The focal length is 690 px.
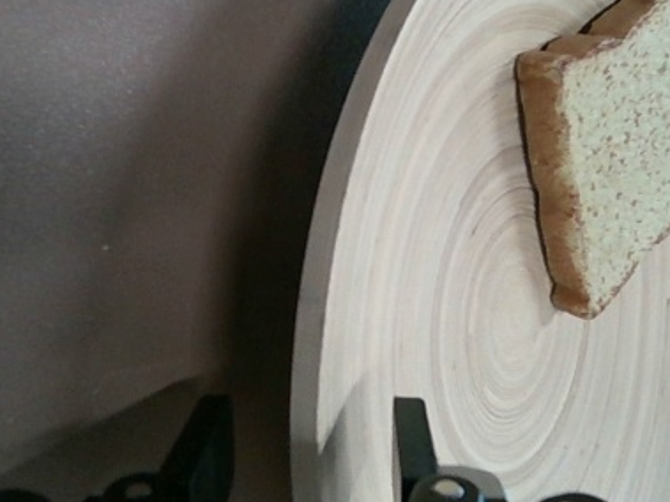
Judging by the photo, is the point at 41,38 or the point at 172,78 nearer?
the point at 41,38

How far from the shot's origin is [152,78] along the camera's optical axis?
0.526 feet

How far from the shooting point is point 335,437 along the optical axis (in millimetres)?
155

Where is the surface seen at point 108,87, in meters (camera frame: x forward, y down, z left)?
(0.152, -0.037, 0.051)

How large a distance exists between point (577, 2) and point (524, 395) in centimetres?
15.8

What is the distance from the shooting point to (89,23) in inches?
5.80

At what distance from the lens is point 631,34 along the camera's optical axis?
0.256m

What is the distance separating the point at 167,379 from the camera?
16.9 centimetres

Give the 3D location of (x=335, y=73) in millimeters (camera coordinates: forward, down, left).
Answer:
(208, -55, 0)

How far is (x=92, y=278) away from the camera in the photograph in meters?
0.153

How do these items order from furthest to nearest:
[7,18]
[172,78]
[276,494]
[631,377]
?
1. [631,377]
2. [276,494]
3. [172,78]
4. [7,18]

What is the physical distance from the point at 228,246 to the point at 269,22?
63 millimetres

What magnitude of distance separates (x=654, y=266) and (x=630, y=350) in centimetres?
4.5

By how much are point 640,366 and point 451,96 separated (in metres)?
0.213

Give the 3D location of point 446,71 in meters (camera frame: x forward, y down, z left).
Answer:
(0.199, -0.053, -0.033)

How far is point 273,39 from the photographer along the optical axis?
187 millimetres

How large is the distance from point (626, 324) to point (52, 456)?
28.2 cm

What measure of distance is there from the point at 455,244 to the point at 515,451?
9.7 cm

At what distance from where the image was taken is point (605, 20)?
26.3 cm

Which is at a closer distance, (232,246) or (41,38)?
(41,38)

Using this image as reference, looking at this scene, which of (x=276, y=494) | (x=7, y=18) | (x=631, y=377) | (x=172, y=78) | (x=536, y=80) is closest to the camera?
(x=7, y=18)

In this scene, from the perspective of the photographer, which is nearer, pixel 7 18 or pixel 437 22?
pixel 7 18

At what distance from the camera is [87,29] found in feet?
0.483
